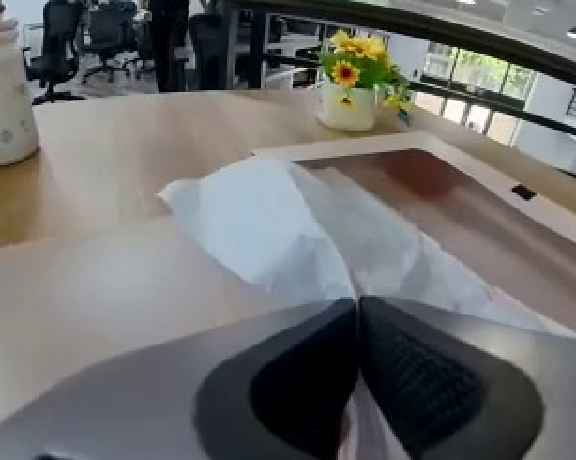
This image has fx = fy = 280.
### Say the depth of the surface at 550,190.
34.2cm.

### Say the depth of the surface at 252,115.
47.9cm.

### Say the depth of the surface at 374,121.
45.7cm.

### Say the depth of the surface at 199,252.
22.7cm.

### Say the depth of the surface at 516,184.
22.5cm.

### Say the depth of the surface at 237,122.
44.1cm.

